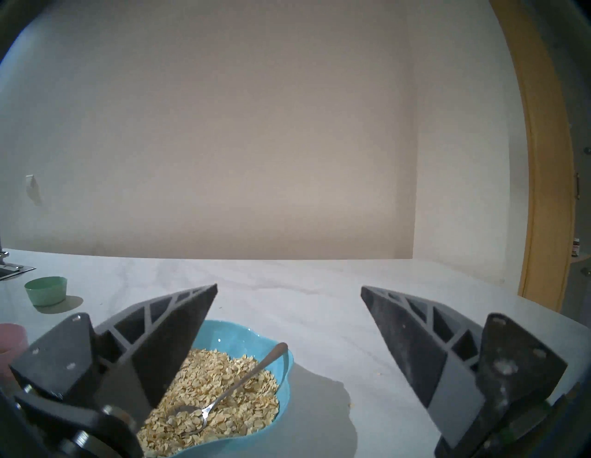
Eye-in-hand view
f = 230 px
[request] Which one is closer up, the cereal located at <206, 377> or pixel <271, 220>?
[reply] The cereal located at <206, 377>.
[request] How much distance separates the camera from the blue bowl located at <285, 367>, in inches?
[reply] 10.3 in.
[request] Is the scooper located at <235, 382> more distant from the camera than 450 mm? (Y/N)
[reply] N.
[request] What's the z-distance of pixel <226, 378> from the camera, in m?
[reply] 0.253 m.
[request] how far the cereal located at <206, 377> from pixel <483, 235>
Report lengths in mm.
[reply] 939 mm.
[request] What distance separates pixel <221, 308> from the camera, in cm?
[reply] 49.2 cm.
